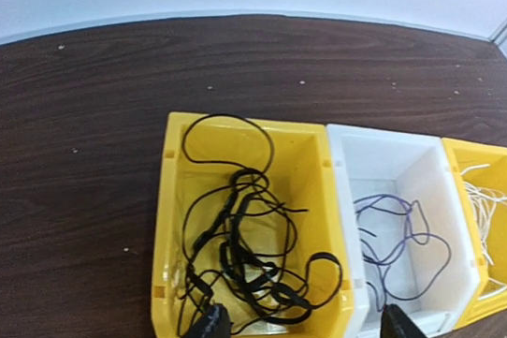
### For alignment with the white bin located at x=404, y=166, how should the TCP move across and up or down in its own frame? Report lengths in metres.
The in-plane displacement from the gripper axis to the white bin located at x=404, y=166 amounts to 0.101 metres to the right and 0.049 metres down.

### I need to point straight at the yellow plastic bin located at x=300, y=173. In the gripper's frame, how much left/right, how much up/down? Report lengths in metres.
Shift 0.004 metres to the left and 0.032 metres down.

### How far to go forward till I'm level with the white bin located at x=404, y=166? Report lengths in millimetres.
Approximately 216 millimetres.

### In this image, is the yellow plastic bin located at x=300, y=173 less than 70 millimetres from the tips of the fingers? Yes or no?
no

